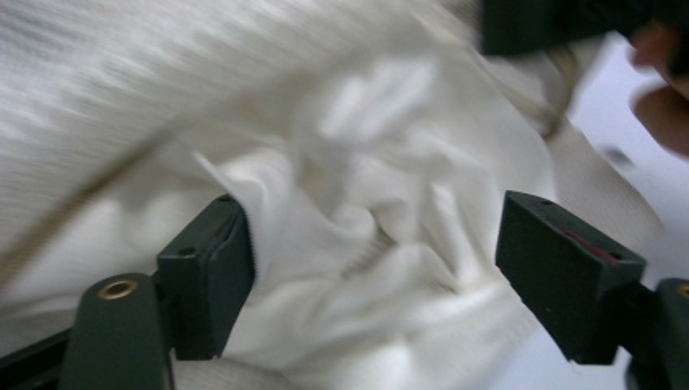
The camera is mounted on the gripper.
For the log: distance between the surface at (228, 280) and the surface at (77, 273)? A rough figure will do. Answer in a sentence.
Going straight from the surface at (228, 280) to the surface at (77, 273) covers 5 centimetres.

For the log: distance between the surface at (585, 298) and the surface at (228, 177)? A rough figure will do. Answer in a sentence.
Going straight from the surface at (585, 298) to the surface at (228, 177) covers 9 centimetres.

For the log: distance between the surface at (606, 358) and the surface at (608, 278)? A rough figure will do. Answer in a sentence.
Going straight from the surface at (606, 358) to the surface at (608, 278) covers 2 centimetres.

